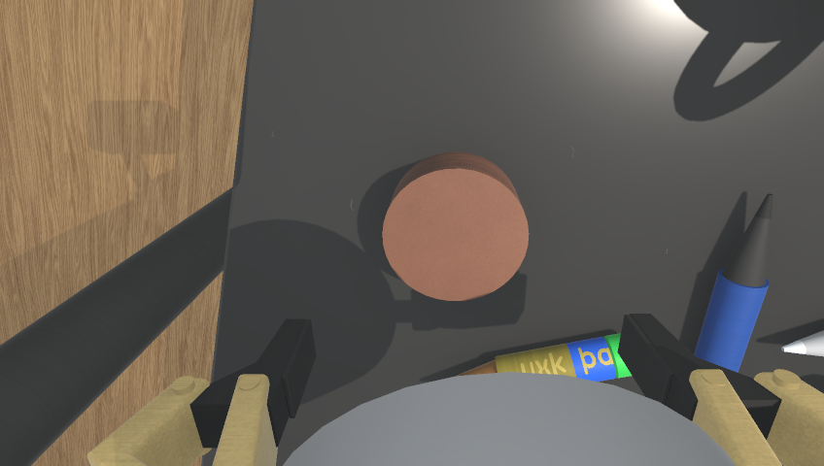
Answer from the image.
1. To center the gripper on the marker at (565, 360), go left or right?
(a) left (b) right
b
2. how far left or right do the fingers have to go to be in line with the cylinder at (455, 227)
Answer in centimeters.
Left 0.1 cm
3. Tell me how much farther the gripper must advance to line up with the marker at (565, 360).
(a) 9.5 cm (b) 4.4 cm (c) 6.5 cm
b
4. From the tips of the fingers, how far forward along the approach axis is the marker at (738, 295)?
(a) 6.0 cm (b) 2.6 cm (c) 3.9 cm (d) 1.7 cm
c
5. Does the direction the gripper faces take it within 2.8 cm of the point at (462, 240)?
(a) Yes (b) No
a
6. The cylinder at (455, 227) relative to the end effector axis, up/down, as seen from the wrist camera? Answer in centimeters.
Up 1.8 cm
